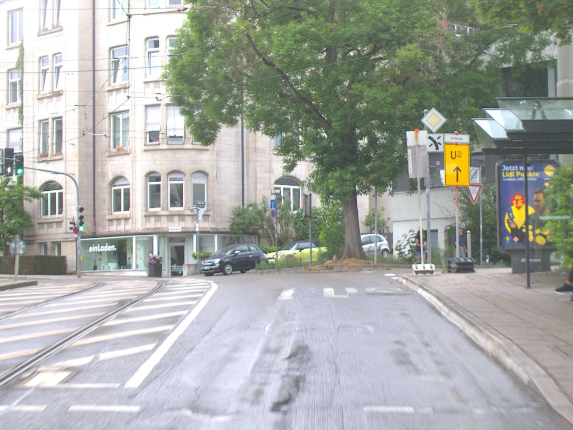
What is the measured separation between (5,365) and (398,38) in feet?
111

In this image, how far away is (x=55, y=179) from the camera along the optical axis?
78.1 meters

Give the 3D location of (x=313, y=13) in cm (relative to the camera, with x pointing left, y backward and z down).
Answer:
(-98, -4776, -723)

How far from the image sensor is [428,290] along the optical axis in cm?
2301

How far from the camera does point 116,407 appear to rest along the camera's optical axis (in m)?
10.4

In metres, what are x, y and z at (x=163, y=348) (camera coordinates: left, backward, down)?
(1.32, -14.15, 1.41)

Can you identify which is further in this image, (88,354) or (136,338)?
(136,338)

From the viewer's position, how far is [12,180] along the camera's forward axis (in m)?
77.2

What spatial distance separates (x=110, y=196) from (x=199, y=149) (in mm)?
7115

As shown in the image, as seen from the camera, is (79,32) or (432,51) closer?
(432,51)

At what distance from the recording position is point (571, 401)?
9.99 meters

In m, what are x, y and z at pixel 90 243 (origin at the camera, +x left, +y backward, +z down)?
(11.12, -75.21, 1.61)

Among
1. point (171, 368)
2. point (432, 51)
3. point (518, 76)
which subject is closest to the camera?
point (171, 368)

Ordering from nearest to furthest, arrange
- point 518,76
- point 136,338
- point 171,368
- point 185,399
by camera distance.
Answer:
1. point 185,399
2. point 171,368
3. point 136,338
4. point 518,76

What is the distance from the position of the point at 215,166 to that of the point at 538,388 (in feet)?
204

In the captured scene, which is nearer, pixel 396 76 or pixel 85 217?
pixel 396 76

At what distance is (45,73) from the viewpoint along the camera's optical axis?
7873 centimetres

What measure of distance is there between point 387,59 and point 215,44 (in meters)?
9.65

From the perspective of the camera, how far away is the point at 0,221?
77399 millimetres

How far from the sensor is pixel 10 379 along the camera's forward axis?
39.7 feet

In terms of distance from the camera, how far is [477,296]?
19.6 meters

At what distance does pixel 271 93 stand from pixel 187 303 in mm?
30305

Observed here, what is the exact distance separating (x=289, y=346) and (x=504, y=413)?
4869 millimetres
